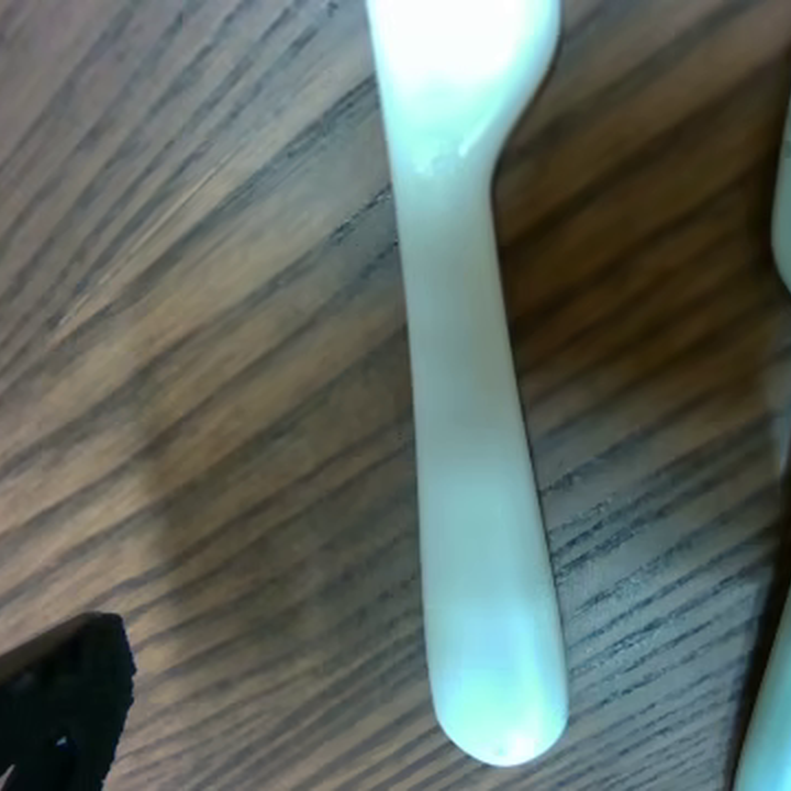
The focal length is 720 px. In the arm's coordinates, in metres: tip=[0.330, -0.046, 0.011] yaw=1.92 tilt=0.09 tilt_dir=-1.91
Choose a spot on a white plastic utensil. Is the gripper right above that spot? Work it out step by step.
White plastic utensil: pixel (475, 442)
Going straight down, the gripper lands at: (464, 575)
Gap right in the picture ≈ 0.002 m
Gap up in the picture ≈ 0.023 m
Picture right, in the arm's axes = (cos(yaw), sin(yaw)) = (cos(1.92), sin(1.92)) = (-0.342, 0.940)
Picture up, in the arm's axes = (-sin(yaw), cos(yaw)) = (-0.940, -0.342)
Move = gap right × picture right + gap up × picture up = 0.002 × (-0.342, 0.940) + 0.023 × (-0.940, -0.342) = (-0.022, -0.006) m
Target = tip + move = (0.330, -0.046) + (-0.022, -0.006) = (0.308, -0.052) m
Distance to move = √((-0.022)² + (-0.006)²) = 0.023 m
Lined up (within 0.02 m)? 0.023 ≥ 0.02, so no
